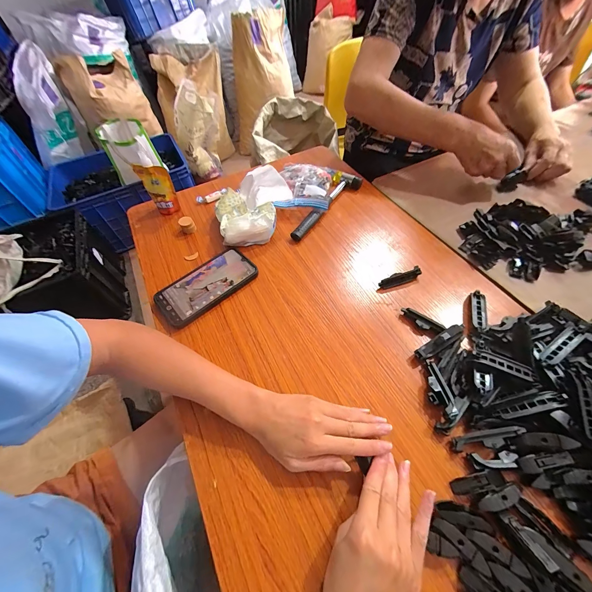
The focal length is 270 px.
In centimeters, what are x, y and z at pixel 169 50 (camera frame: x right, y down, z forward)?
(-86.2, -167.2, 183.0)

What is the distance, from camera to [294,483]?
0.294m

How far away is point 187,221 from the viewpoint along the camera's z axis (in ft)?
1.739

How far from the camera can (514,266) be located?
43.9 cm

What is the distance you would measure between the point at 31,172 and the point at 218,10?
1779 mm

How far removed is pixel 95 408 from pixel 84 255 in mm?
711

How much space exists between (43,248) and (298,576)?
1385 millimetres

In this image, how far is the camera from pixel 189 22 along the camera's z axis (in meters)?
1.783

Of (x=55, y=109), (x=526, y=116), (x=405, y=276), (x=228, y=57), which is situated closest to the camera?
(x=405, y=276)

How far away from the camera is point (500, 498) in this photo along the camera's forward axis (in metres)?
0.266

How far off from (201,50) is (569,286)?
2225 millimetres

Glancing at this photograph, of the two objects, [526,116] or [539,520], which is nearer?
[539,520]

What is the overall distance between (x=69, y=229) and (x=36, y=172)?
38.3 centimetres

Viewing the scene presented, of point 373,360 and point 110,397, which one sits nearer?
point 373,360

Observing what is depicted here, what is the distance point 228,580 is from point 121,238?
1.511m

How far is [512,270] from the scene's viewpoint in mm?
438

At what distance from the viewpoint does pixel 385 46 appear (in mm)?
507

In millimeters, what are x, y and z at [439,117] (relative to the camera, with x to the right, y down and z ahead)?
(264, -329, 495)

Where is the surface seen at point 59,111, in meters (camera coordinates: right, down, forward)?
(-1.174, -0.919, 1.337)

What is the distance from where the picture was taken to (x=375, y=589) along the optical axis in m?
0.208

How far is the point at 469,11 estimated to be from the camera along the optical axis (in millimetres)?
580

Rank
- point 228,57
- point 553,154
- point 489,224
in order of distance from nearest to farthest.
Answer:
point 489,224 < point 553,154 < point 228,57

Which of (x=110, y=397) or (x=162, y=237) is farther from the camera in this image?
(x=110, y=397)
